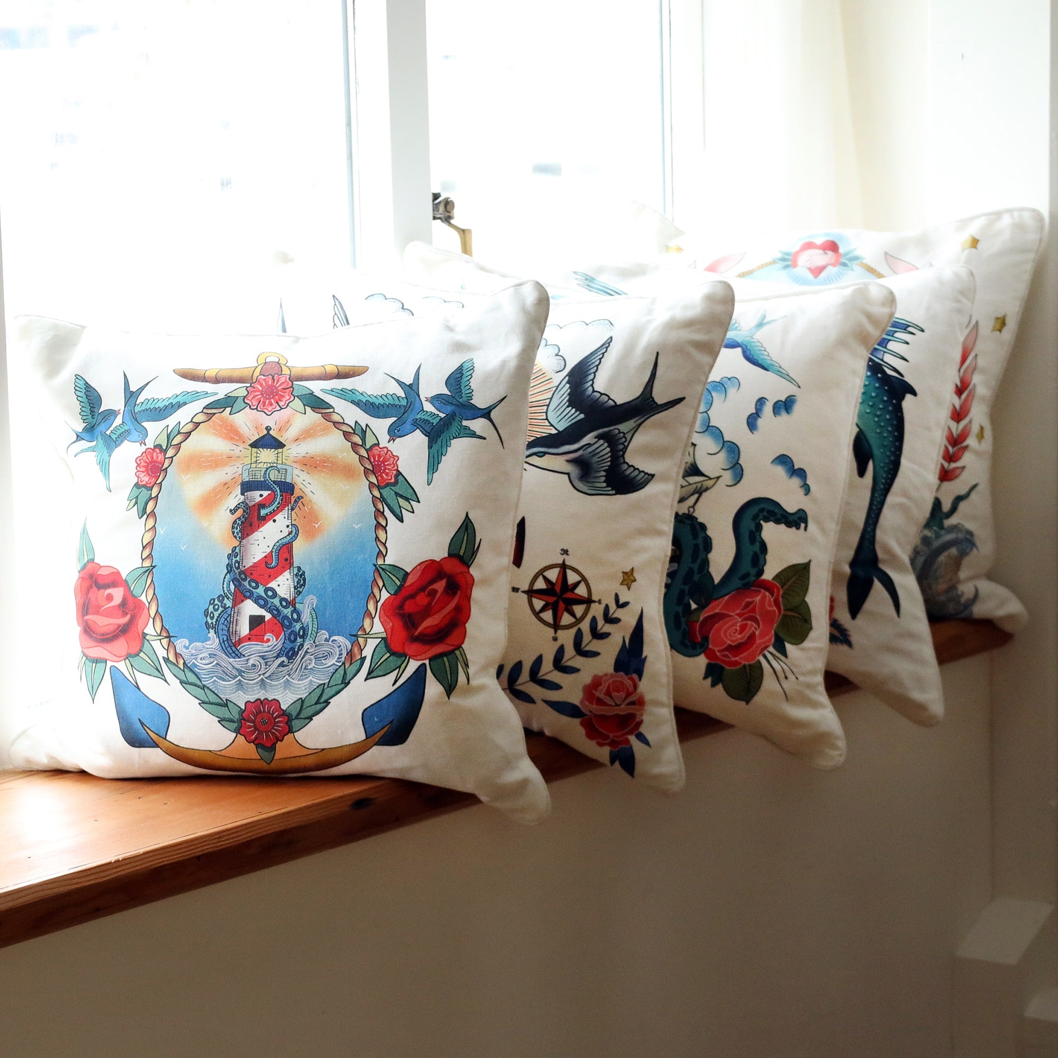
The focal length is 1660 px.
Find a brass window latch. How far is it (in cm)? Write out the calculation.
Pixel: (447, 219)
Endpoints: (434, 191), (473, 255)
Apparent size = sqrt((473 - 434)^2 + (255 - 191)^2) = 75 px
Actual size ≈ 8.5 cm
Distance = focal length * actual size / apparent size = 1660 * 8.5 / 75 = 188.1 cm
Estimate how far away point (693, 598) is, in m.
1.493
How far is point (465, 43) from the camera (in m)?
1.954
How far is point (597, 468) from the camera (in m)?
1.401
